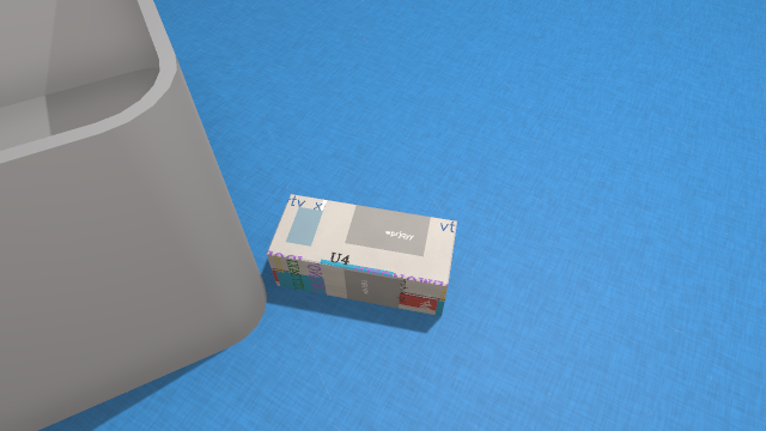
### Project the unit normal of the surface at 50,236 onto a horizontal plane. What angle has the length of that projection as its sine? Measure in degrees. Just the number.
90

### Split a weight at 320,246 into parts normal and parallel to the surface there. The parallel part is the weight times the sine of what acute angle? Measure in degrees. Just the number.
0

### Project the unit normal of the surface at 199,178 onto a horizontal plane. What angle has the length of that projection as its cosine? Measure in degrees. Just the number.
0

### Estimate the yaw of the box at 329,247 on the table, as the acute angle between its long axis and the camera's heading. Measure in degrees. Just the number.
78

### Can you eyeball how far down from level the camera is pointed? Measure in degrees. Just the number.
53

